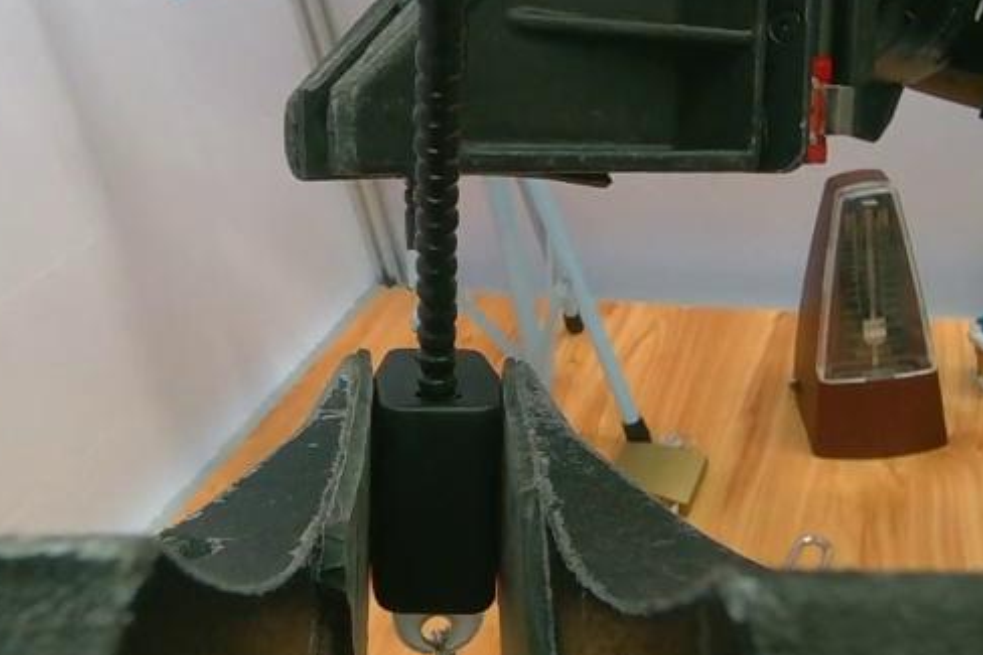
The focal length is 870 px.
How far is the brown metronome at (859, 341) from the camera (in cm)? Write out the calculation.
True size ~ 20.8 cm
Edges: (831, 178), (879, 456)
Size in the image = sqrt((879 - 831)**2 + (456 - 178)**2) = 282 px
Depth = focal length * true size / size in the image = 870 * 20.8 / 282 = 64.2 cm
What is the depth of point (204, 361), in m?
0.831
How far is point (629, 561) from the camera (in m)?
0.071
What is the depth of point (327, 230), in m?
0.998
